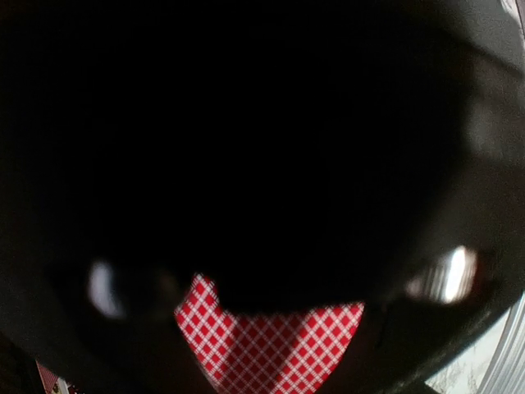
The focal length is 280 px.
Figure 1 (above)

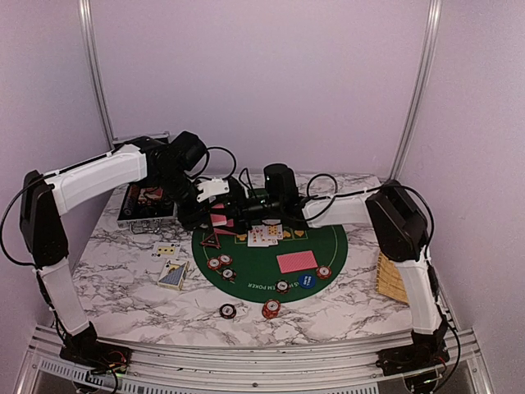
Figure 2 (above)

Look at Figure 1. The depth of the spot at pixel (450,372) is 8.7 inches.
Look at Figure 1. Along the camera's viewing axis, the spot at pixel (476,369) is 8.5 inches out.
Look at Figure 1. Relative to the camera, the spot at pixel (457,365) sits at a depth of 8.7 inches.
